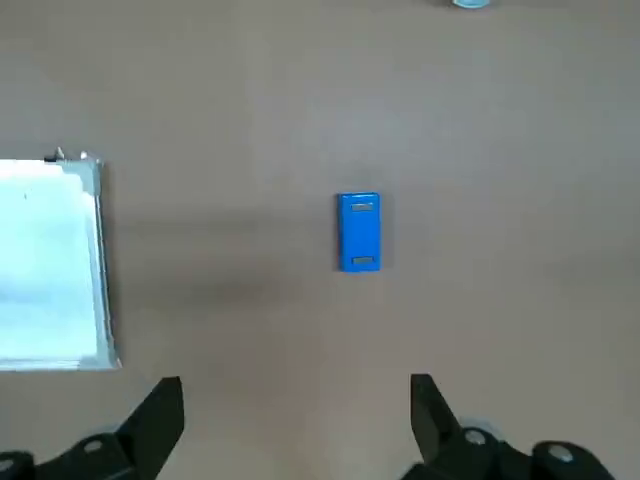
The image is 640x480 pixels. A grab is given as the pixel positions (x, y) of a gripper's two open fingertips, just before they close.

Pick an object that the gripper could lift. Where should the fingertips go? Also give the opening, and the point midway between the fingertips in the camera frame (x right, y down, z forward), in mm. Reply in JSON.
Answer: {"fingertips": [[331, 232], [384, 231]], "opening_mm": 74, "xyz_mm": [52, -14, 544]}

